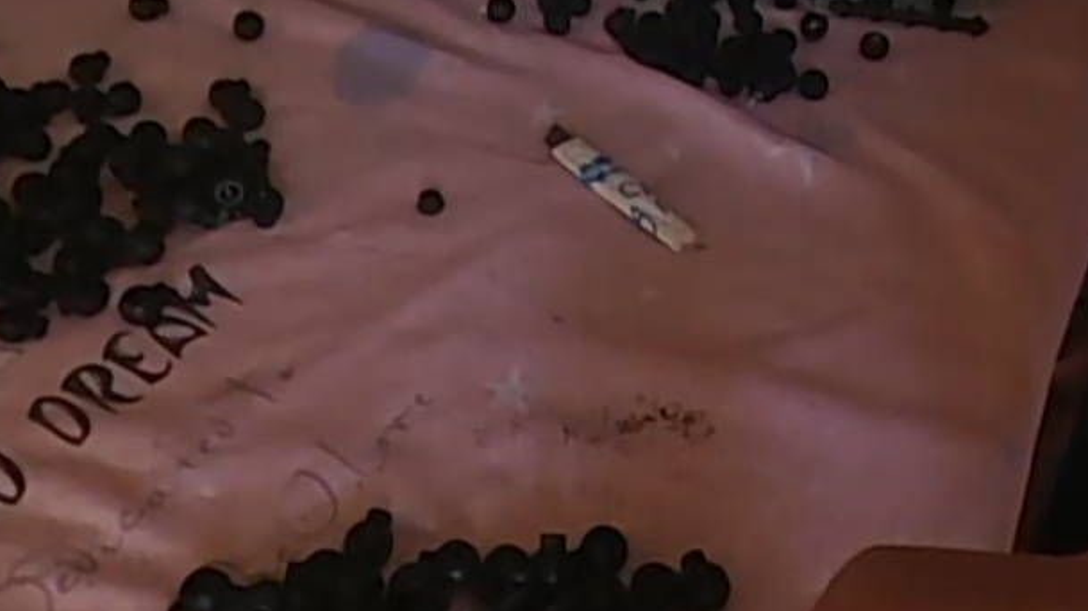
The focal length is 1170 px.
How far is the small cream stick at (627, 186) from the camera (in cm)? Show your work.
Edge pixels: (546, 130), (693, 249)
True size ≈ 9.9 cm
Size in pixels = √((693 − 546)² + (249 − 130)²) = 189 px
Distance = focal length × true size / size in pixels = 1170 × 9.9 / 189 = 61.3 cm
